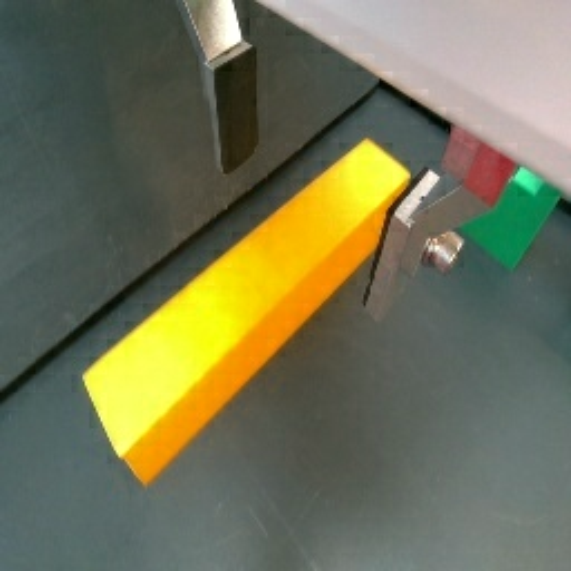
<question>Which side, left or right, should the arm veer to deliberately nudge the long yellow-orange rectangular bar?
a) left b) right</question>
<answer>a</answer>
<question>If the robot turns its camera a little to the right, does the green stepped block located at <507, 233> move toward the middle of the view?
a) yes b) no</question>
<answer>a</answer>
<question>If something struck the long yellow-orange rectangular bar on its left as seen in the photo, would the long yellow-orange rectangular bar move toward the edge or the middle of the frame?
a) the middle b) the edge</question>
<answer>a</answer>
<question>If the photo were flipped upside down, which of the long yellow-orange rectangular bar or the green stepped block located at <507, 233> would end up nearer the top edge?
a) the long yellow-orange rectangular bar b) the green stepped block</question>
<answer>a</answer>
